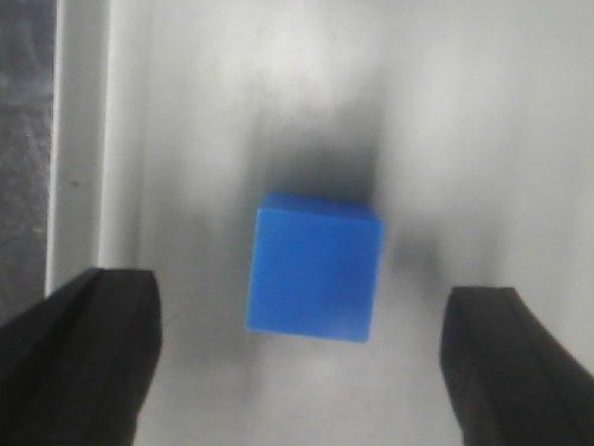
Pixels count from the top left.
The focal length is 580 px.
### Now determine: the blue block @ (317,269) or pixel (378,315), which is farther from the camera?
Pixel (378,315)

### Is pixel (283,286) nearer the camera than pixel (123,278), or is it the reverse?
Pixel (123,278)

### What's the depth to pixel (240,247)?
19.5cm

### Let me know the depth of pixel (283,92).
18.7cm

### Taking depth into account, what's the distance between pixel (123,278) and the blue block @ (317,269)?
6.6cm

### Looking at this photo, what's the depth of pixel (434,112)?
19.0cm

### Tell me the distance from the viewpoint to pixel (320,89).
18.7cm

